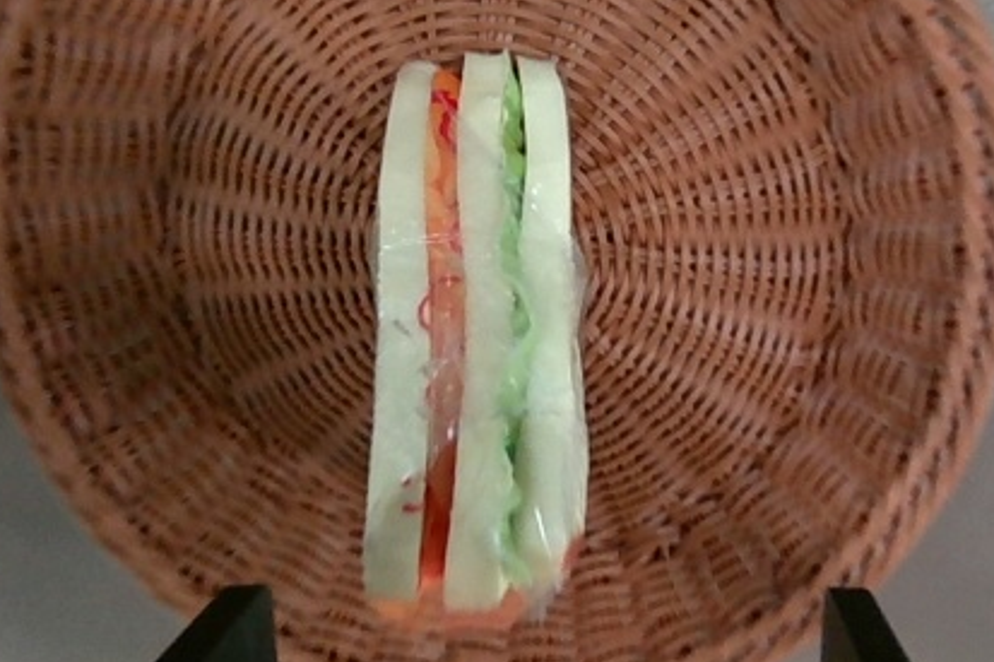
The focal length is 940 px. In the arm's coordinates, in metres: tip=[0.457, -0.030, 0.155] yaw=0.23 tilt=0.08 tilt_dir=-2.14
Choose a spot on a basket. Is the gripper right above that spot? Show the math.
Basket: at (812, 78)
Spot straight below the gripper: (586, 470)
Offset right in the picture ~ 0.061 m
Offset up in the picture ~ 0.090 m
Picture right, in the arm's axes = (cos(yaw), sin(yaw)) = (cos(0.23), sin(0.23)) = (0.974, 0.228)
Picture up, in the arm's axes = (-sin(yaw), cos(yaw)) = (-0.228, 0.974)
Move = offset right * picture right + offset up * picture up = 0.061 * (0.974, 0.228) + 0.090 * (-0.228, 0.974) = (0.039, 0.102) m
New position = tip + move = (0.457, -0.030) + (0.039, 0.102) = (0.496, 0.072) m
Distance to move = sqrt(0.039**2 + 0.102**2) = 0.109 m
Lined up (within 0.02 m)? 0.109 >= 0.02, so no
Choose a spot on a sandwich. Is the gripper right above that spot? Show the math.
Sandwich: at (477, 371)
Spot straight below the gripper: (586, 470)
Offset right in the picture ~ -0.025 m
Offset up in the picture ~ 0.023 m
Picture right, in the arm's axes = (cos(yaw), sin(yaw)) = (cos(0.23), sin(0.23)) = (0.974, 0.228)
Picture up, in the arm's axes = (-sin(yaw), cos(yaw)) = (-0.228, 0.974)
Move = offset right * picture right + offset up * picture up = -0.025 * (0.974, 0.228) + 0.023 * (-0.228, 0.974) = (-0.030, 0.017) m
New position = tip + move = (0.457, -0.030) + (-0.030, 0.017) = (0.427, -0.013) m
Distance to move = sqrt((-0.030)**2 + 0.017**2) = 0.034 m
Lined up (within 0.02 m)? 0.034 >= 0.02, so no
